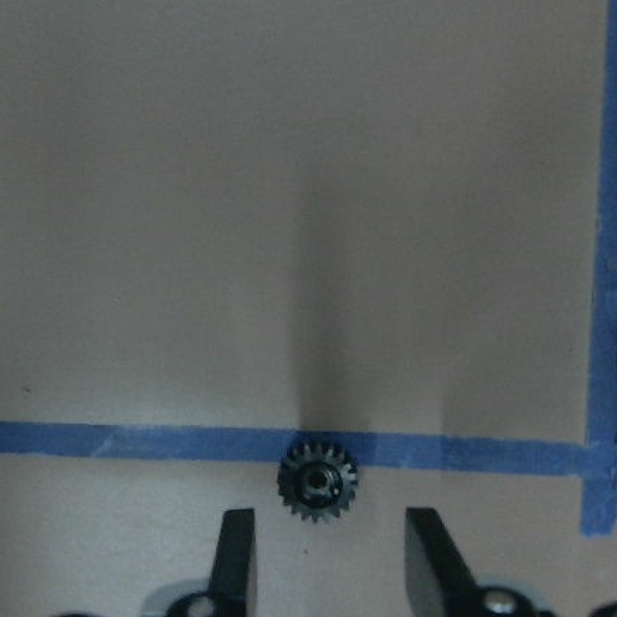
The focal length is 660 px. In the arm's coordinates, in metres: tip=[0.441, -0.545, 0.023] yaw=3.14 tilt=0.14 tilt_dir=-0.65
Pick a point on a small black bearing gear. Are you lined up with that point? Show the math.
Small black bearing gear: at (316, 473)
Where the gripper would land: (333, 515)
Offset right in the image ≈ -0.005 m
Offset up in the image ≈ 0.012 m
Image right, in the arm's axes = (cos(yaw), sin(yaw)) = (cos(3.14), sin(3.14)) = (-1.000, 0.002)
Image up, in the arm's axes = (-sin(yaw), cos(yaw)) = (-0.002, -1.000)
Move = offset right · image right + offset up · image up = -0.005 · (-1.000, 0.002) + 0.012 · (-0.002, -1.000) = (0.005, -0.012) m
Goal = tip + move = (0.441, -0.545) + (0.005, -0.012) = (0.446, -0.557) m
Length of the move = √(0.005² + (-0.012)²) = 0.013 m
Lined up (within 0.02 m)? 0.013 < 0.02, so yes
